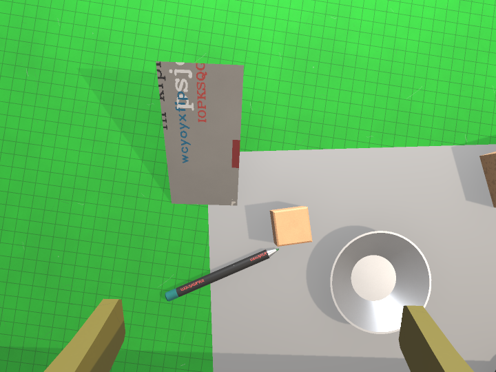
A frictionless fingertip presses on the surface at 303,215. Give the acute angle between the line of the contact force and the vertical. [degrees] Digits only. 1
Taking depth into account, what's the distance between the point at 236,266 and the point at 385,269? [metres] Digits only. 0.133
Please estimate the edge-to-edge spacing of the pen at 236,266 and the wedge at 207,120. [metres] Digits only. 0.046
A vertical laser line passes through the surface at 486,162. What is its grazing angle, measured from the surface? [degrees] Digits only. 0
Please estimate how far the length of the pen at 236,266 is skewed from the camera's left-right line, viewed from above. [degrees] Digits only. 23
